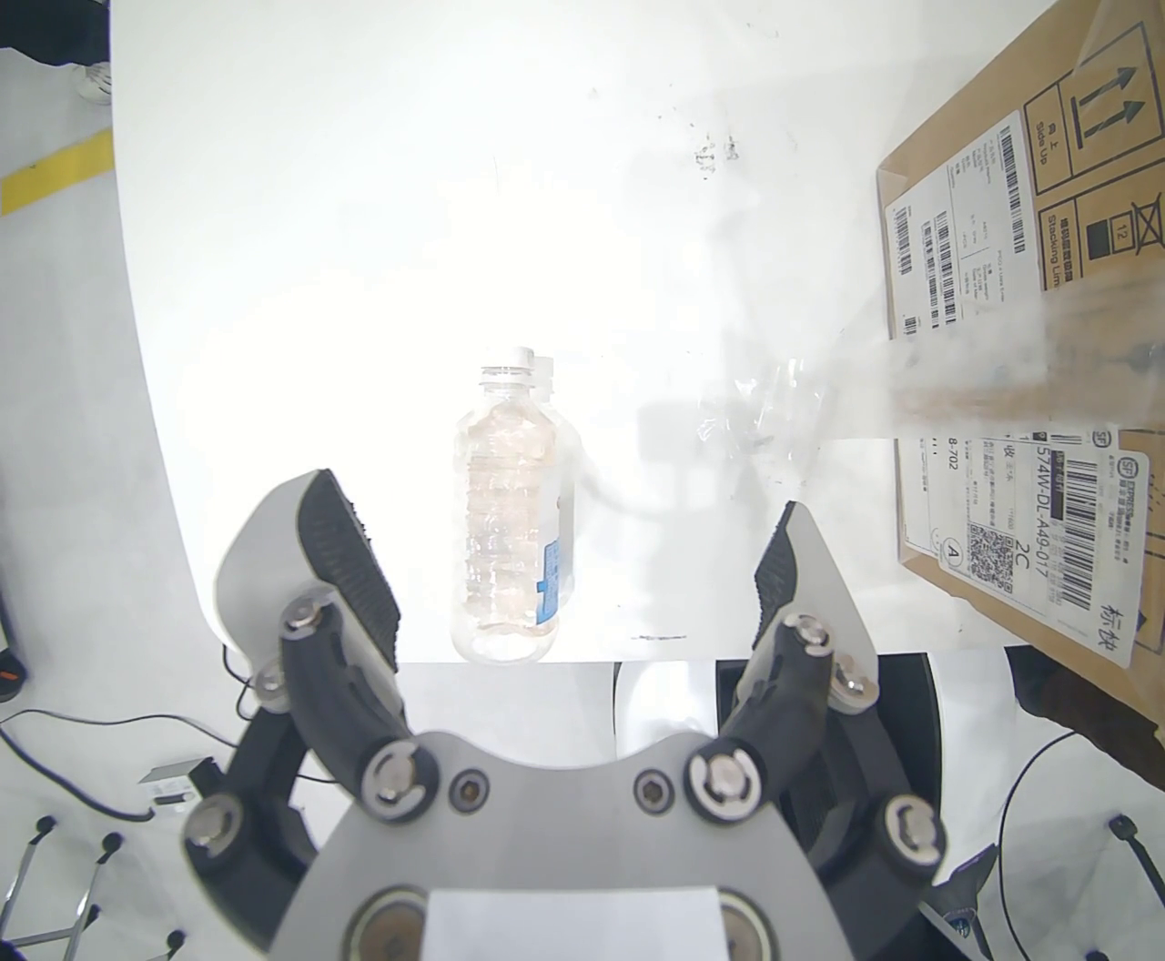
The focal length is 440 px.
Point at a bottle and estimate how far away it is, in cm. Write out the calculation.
Position in the image: (507, 445)
Opposite edges: (504, 663), (510, 349)
Size in pixels = sqrt((510 - 504)^2 + (663 - 349)^2) = 314 px
Actual size: about 17.4 cm
Depth = focal length * actual size / size in pixels = 440 * 17.4 / 314 = 24.4 cm
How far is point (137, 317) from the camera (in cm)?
30.1
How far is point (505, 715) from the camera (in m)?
1.07
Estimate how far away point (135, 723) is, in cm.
117.6
